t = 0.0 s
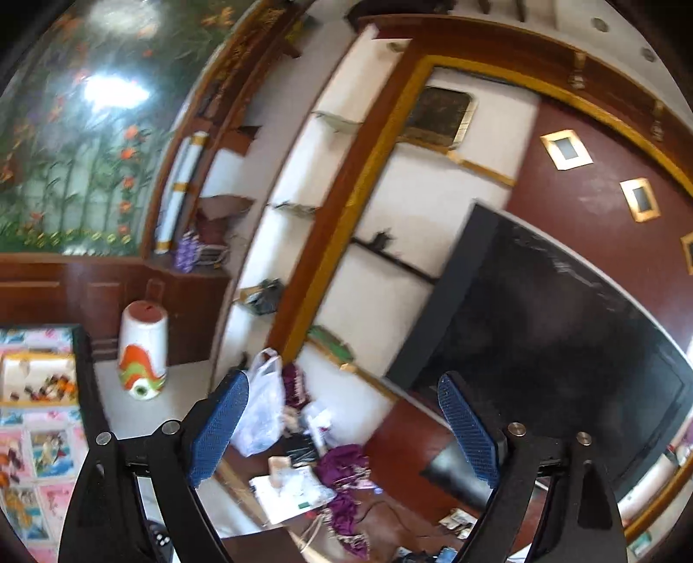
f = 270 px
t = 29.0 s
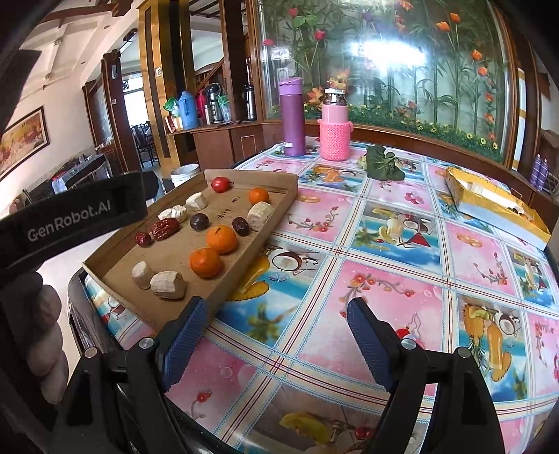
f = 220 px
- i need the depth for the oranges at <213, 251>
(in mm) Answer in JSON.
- {"estimate_mm": 220}
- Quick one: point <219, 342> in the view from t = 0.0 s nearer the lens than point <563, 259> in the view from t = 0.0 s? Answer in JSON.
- {"estimate": false}
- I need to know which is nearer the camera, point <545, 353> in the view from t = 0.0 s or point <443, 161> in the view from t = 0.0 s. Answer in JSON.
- {"estimate": "point <545, 353> in the view from t = 0.0 s"}
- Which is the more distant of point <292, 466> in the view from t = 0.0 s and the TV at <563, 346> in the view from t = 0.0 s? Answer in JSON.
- {"estimate": "point <292, 466> in the view from t = 0.0 s"}
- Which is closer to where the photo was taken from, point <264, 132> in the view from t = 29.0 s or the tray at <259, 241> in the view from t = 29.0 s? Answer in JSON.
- {"estimate": "tray at <259, 241> in the view from t = 29.0 s"}
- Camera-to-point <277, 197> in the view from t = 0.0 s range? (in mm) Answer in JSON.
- {"estimate_mm": 1112}
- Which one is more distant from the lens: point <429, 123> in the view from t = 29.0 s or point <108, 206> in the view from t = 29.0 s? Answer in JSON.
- {"estimate": "point <429, 123> in the view from t = 29.0 s"}
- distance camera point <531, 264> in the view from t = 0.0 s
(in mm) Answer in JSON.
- {"estimate_mm": 637}
